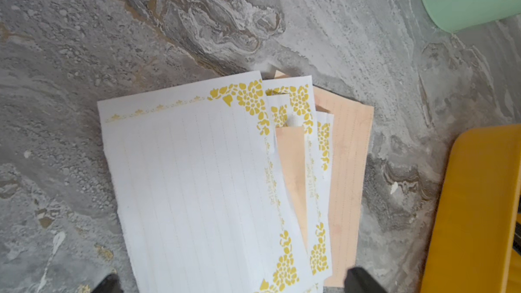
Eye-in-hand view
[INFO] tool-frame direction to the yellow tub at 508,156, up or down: Down.
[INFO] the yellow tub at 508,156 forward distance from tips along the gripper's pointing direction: 14 centimetres.
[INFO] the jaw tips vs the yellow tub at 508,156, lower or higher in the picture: Lower.
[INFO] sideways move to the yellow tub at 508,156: Right: 23 centimetres.
